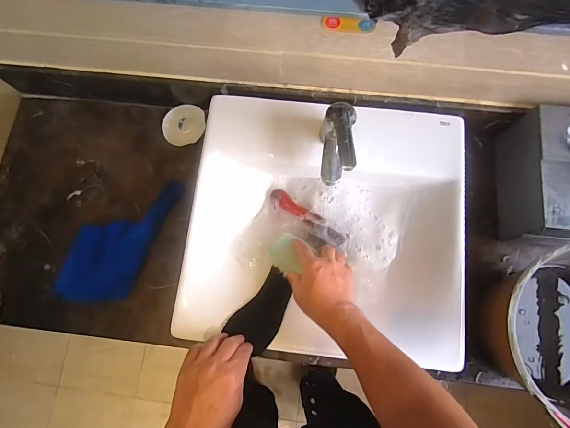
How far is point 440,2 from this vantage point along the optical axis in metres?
0.427

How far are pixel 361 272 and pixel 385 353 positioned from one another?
0.703 feet

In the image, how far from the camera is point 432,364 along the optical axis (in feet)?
1.765

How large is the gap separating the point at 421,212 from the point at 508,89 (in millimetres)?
269

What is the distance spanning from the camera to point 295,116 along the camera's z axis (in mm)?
618

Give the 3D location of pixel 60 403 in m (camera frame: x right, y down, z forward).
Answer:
(-0.819, 0.692, 1.272)

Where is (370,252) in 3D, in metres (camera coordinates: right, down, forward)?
(0.153, 0.069, 0.622)

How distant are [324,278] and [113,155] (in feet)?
1.778

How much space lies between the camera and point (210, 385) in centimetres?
42.4

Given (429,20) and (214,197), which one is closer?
(429,20)

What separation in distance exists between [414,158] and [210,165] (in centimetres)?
36.4

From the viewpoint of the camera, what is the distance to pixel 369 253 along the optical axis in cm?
62.2

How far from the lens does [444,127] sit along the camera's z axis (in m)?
0.611

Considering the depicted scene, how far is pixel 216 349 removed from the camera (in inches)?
18.37

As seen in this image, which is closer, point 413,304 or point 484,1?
point 484,1

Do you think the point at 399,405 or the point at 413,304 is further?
the point at 413,304

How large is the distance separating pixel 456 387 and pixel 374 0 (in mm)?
1267

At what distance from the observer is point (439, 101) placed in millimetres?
661

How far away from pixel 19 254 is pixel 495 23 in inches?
35.69

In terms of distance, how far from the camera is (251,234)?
2.048 ft

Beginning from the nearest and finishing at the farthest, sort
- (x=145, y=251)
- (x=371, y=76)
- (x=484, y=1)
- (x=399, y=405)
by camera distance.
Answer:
(x=399, y=405), (x=484, y=1), (x=371, y=76), (x=145, y=251)

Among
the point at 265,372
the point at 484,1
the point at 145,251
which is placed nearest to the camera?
the point at 484,1

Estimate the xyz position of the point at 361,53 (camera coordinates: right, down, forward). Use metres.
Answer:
(0.125, -0.262, 0.571)
